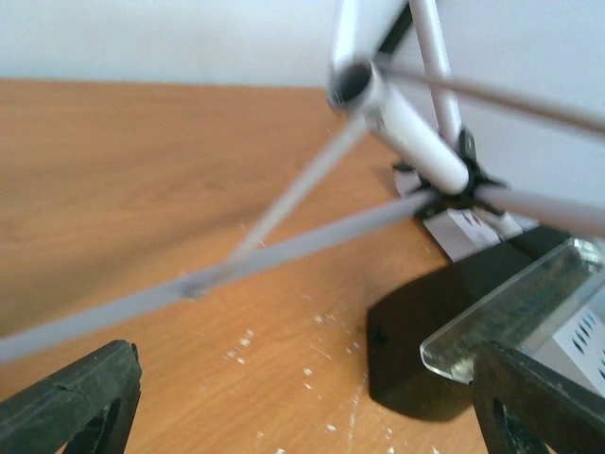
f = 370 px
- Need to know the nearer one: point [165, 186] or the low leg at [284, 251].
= low leg at [284, 251]
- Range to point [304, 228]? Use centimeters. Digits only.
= 43.9
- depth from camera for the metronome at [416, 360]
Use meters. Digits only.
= 0.298
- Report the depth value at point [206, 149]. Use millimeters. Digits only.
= 452
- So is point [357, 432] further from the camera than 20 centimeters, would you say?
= yep
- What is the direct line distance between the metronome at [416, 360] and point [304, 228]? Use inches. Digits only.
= 7.8
